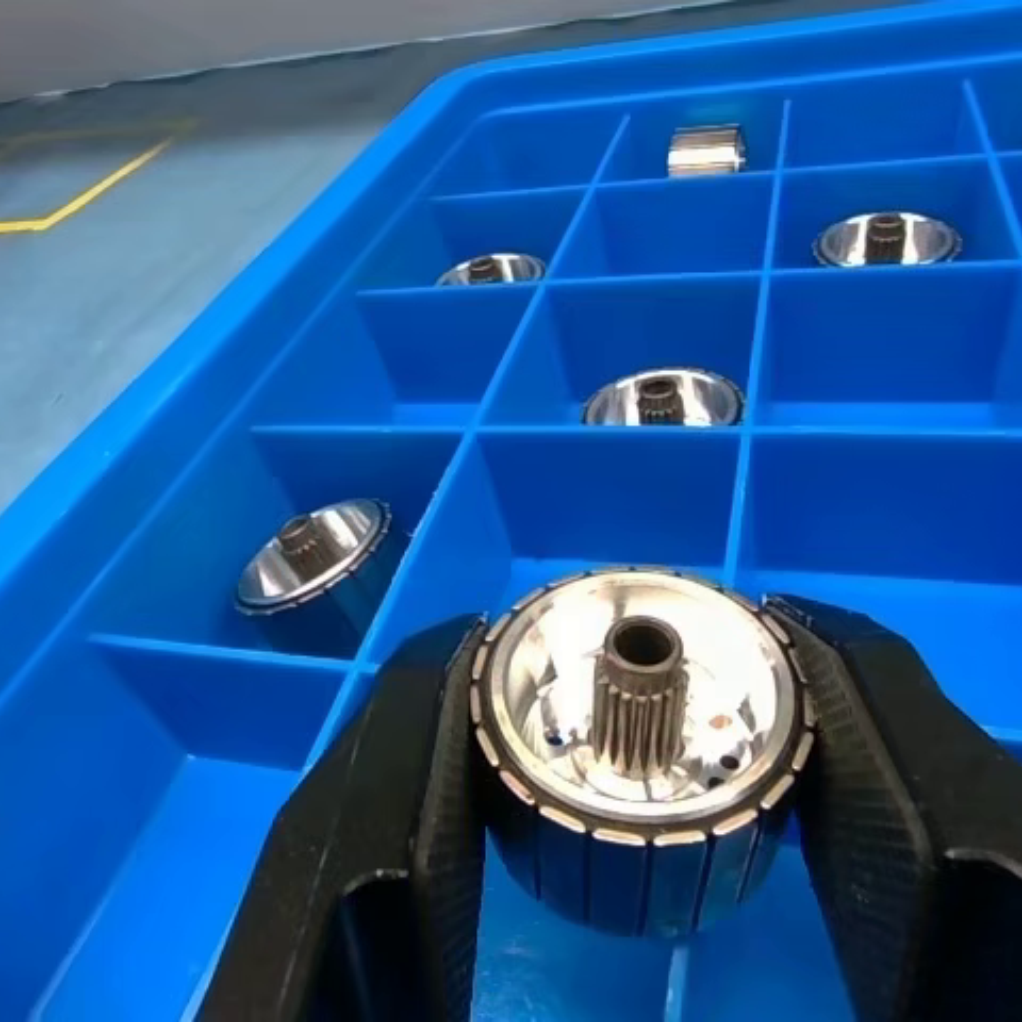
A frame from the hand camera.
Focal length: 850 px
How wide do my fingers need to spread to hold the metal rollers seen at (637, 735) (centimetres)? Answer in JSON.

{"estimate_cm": 3.1}

